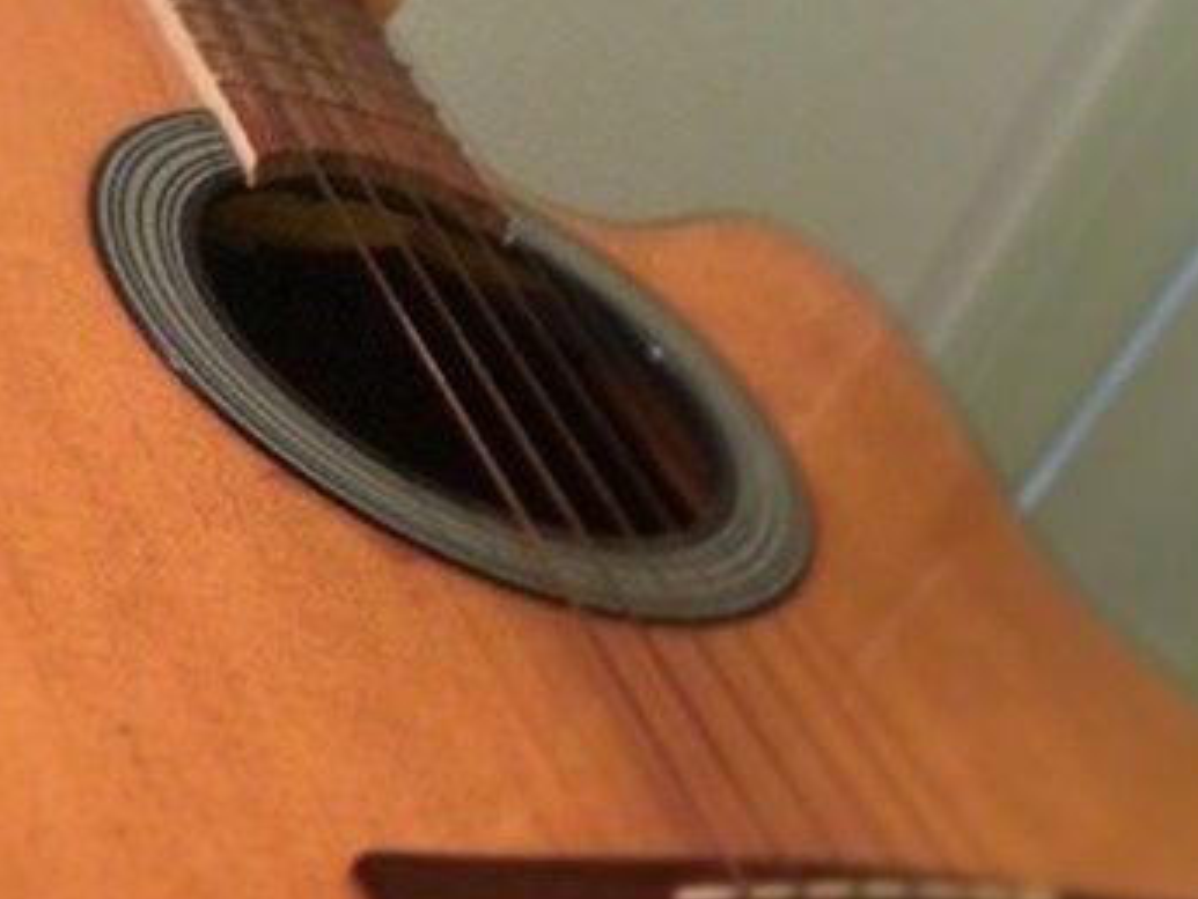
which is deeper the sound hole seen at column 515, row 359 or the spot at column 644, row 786 The sound hole seen at column 515, row 359.
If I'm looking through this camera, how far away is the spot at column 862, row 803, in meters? ~0.464m.
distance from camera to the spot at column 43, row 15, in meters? ~0.561m.
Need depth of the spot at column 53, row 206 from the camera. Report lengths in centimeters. ~50.6cm.
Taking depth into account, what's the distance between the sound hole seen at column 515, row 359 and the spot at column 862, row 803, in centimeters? ~12.7cm.
